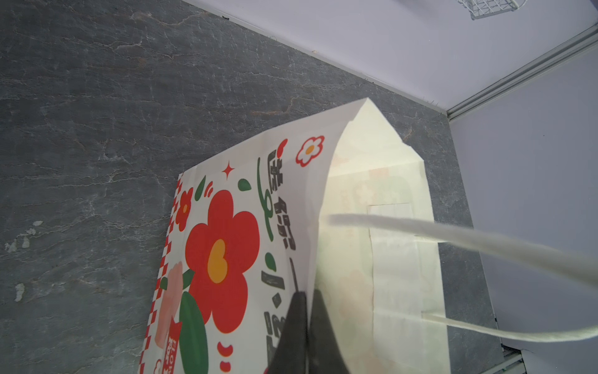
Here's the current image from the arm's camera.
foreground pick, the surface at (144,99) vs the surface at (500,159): surface at (144,99)
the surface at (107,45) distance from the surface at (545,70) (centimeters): 103
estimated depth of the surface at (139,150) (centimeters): 31
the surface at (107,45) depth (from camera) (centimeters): 33
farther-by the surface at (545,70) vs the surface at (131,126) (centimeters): 28
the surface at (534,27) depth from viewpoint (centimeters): 51
